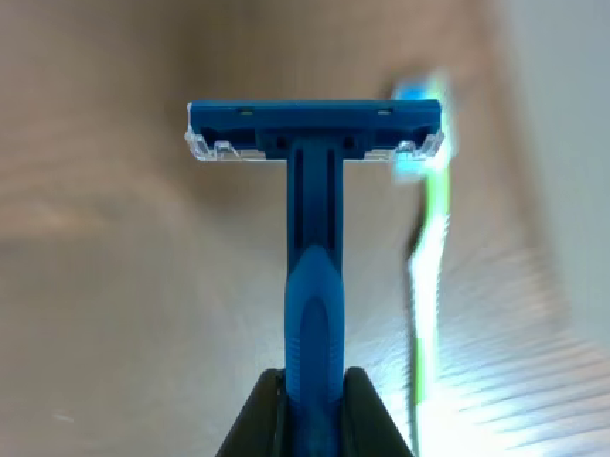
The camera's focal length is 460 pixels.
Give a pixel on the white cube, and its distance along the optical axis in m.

Not in frame

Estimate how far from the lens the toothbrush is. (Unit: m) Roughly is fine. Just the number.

0.21

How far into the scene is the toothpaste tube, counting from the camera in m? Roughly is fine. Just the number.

Not found

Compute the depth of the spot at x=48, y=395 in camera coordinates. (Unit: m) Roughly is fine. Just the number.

0.22

